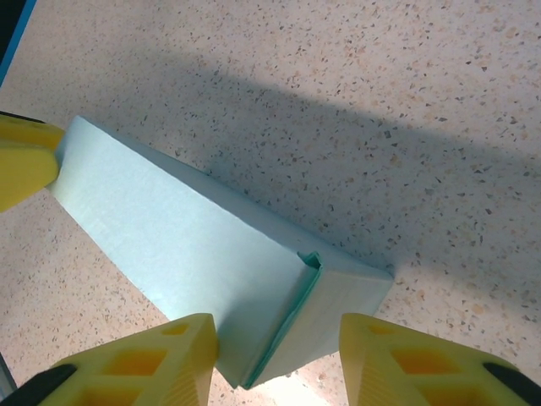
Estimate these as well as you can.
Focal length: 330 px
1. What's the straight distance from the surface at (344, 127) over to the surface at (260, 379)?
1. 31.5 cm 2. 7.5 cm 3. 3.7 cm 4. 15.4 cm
4
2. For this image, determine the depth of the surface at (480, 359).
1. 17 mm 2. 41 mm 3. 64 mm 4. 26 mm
3
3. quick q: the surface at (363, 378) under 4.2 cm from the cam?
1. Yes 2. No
2
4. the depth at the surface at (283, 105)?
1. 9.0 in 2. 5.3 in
1
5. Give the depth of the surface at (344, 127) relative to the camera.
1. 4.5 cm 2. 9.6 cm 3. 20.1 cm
3
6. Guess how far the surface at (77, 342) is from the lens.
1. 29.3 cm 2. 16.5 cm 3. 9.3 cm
1
